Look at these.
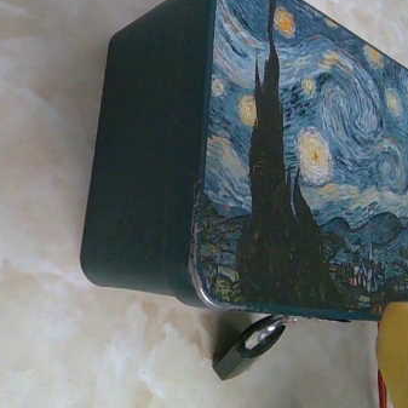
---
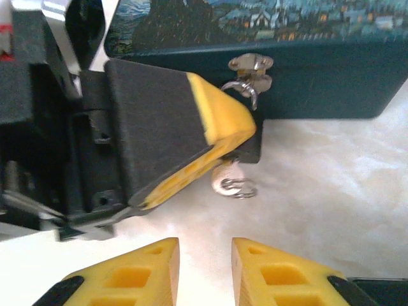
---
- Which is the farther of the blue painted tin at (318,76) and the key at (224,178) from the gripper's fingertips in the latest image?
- The blue painted tin
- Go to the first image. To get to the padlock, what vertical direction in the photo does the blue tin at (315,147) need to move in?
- Down
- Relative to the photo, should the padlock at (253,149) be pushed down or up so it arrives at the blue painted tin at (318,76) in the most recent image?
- Up
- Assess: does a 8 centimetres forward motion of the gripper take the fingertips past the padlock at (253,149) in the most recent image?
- Yes
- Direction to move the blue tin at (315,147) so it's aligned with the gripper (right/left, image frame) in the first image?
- Left
